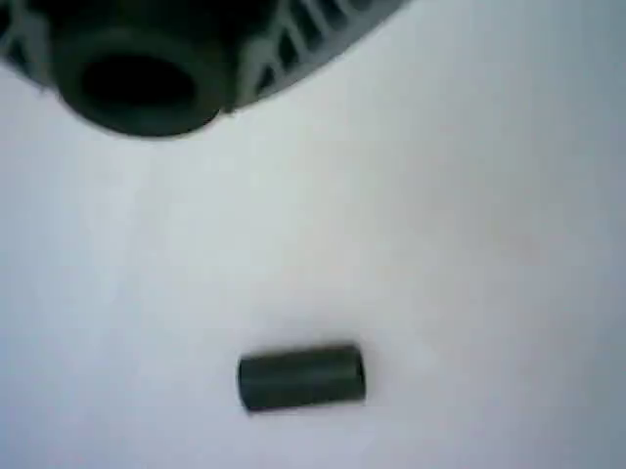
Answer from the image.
Would the point at (111, 348) be more than 10 centimetres from the camera in this shot?
Yep
Checking: how far is the point at (374, 358) from my camera right now?
26.9 centimetres
Can you tell how far the point at (128, 319) is from the camera?
25.4 centimetres
Camera distance of the point at (22, 288)?
25.2 centimetres
is the camera less than 10 centimetres away from the point at (143, 425)
Nope
Tell me the distance from the viewpoint to the point at (92, 281).
26.1 centimetres
How much distance separates the camera from the point at (125, 299)?
25.9 centimetres
